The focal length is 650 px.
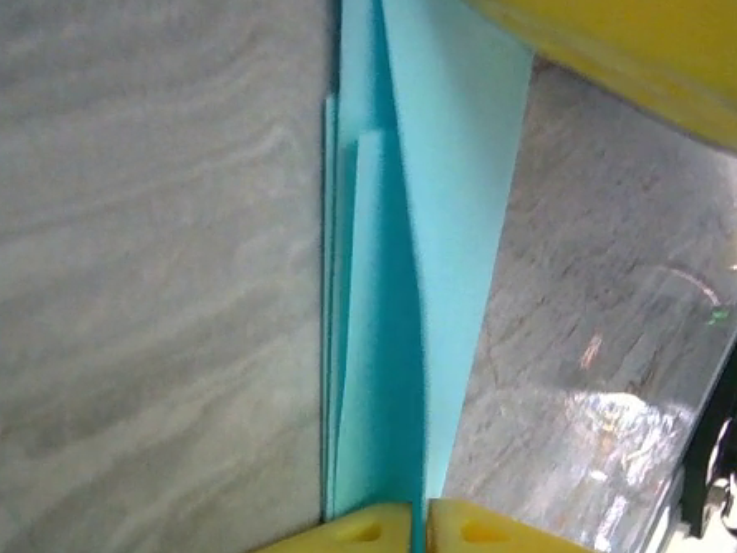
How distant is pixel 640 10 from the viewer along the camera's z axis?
2.40 inches

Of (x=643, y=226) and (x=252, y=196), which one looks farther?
(x=643, y=226)

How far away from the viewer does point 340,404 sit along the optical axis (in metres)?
0.082

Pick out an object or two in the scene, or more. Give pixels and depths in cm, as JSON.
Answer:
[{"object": "sheet", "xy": [441, 226], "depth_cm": 8.9}]

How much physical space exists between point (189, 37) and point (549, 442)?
12.0 centimetres

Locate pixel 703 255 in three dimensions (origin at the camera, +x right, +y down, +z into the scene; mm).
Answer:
(119, -7, 223)

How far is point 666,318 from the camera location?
0.664 feet

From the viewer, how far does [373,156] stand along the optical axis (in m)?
0.076

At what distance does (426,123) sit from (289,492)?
0.160ft

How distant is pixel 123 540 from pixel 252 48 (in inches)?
1.92

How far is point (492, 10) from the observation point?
76 mm

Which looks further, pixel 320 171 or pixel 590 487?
pixel 590 487

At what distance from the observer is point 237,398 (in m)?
0.070

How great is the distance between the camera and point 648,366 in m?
0.199

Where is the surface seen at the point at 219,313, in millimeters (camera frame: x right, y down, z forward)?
(-15, 4, 66)

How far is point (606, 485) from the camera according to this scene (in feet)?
0.629

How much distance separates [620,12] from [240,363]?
0.052 metres

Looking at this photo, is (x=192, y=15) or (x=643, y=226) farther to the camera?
(x=643, y=226)
